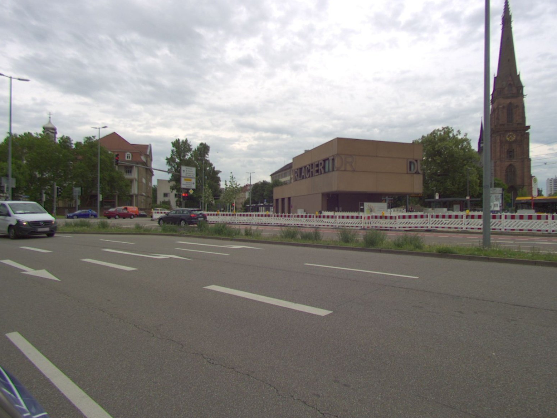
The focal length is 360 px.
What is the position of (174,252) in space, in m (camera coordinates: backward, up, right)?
(-12.05, -1.42, -3.46)

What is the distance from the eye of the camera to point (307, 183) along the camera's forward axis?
38395 millimetres

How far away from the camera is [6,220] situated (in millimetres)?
18375

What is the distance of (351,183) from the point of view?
3175 cm

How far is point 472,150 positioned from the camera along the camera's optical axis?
76.5 m

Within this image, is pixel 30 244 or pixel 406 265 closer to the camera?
pixel 406 265

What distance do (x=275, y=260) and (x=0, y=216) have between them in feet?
54.0

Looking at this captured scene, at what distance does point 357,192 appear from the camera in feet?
105

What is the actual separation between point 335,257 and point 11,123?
107 feet

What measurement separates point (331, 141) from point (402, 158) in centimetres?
714

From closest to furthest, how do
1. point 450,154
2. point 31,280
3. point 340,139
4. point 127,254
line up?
point 31,280 < point 127,254 < point 340,139 < point 450,154

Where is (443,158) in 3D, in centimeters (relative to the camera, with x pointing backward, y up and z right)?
(-7784, 1090, 3668)

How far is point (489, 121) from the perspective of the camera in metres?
9.94

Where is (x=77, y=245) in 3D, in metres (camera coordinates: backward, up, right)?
(-15.27, -1.47, -8.35)

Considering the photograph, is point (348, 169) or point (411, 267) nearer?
point (411, 267)

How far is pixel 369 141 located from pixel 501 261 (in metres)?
25.0

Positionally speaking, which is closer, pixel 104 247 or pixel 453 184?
pixel 104 247

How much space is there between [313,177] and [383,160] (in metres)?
7.54

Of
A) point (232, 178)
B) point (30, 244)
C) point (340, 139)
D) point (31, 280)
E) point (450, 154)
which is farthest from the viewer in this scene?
point (450, 154)

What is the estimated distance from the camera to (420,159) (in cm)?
3378

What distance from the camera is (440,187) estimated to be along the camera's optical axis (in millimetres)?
78275

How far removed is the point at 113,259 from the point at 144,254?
115 cm

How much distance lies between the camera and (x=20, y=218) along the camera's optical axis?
18.6 m
